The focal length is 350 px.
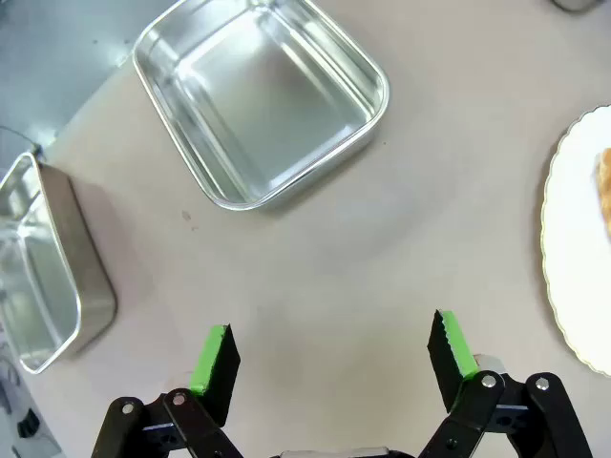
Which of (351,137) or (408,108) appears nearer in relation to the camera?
(351,137)

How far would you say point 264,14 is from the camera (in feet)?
0.813

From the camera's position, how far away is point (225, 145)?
25.0cm

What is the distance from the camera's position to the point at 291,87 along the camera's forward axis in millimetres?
245

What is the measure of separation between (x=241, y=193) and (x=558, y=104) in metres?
0.264

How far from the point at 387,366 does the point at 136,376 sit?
20.5 centimetres

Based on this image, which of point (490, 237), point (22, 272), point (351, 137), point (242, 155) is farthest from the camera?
point (22, 272)

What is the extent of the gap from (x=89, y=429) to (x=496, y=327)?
0.376 metres

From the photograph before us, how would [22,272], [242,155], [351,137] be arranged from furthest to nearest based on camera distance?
[22,272] > [242,155] > [351,137]

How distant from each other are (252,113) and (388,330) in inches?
7.33

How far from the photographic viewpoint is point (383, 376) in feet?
0.729

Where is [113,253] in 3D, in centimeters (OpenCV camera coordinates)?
(-16.5, 1.6, 26.6)

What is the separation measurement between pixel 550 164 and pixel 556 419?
0.212m

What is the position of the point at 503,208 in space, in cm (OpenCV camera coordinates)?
(14.0, -1.8, 21.7)

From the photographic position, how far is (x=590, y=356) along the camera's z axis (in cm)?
18.2

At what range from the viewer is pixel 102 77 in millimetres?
1231

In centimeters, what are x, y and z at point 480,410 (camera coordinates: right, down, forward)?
(4.9, 4.9, 7.9)

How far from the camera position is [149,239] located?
26.1cm

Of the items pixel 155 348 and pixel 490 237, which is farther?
pixel 155 348

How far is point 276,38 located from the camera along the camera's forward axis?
0.816ft

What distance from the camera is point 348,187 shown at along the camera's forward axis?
0.780ft

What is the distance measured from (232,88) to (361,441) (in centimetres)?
28.7
